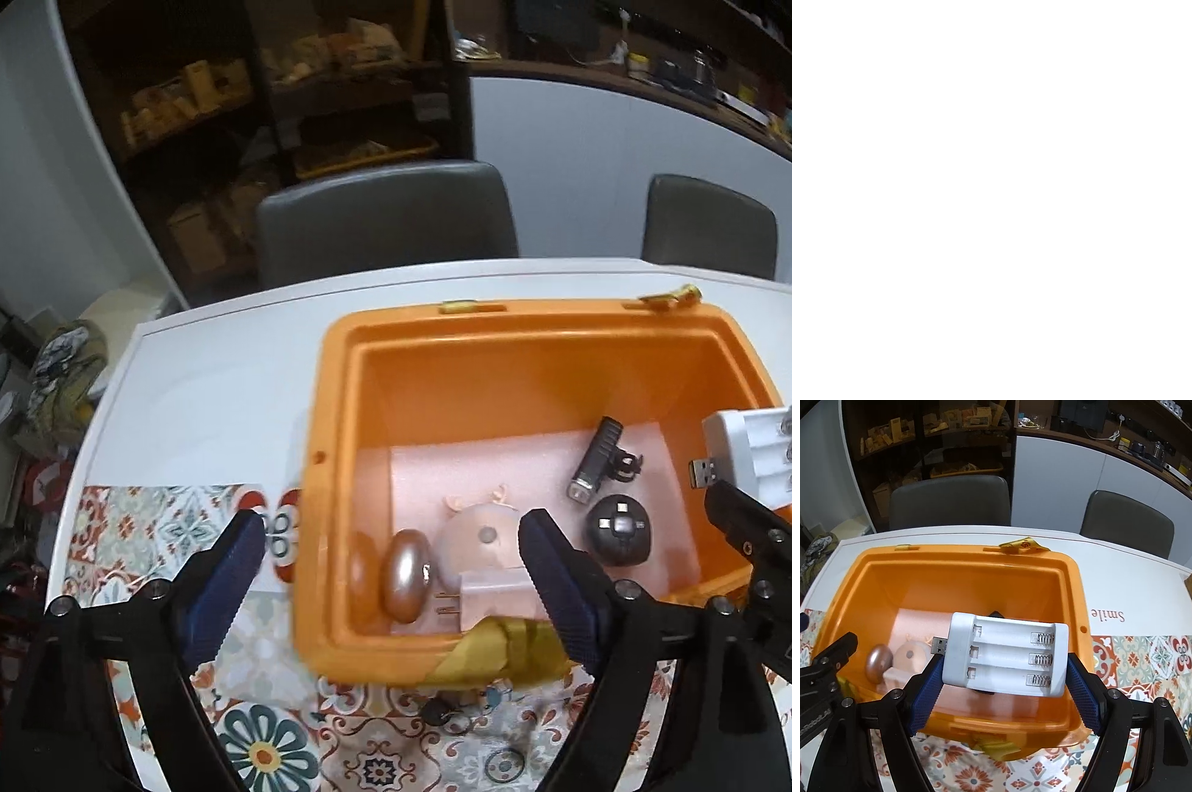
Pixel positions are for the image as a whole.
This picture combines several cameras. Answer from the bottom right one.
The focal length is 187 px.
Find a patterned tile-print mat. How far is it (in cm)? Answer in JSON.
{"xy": [1152, 659], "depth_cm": 28.2}
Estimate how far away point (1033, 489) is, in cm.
69.3
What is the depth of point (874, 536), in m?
0.460
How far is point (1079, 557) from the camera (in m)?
0.418
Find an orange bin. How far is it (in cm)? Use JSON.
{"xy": [1074, 587], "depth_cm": 17.9}
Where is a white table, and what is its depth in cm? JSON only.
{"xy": [1122, 557], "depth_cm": 43.6}
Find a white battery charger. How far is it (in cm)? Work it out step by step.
Pixel: (1008, 656)
Edge pixels: (1002, 693), (1010, 619)
Apparent size = √((1010 - 1002)² + (693 - 619)²) = 74 px
Physical size ≈ 4.7 cm
Distance = focal length × physical size / apparent size = 187 × 4.7 / 74 = 11.9 cm
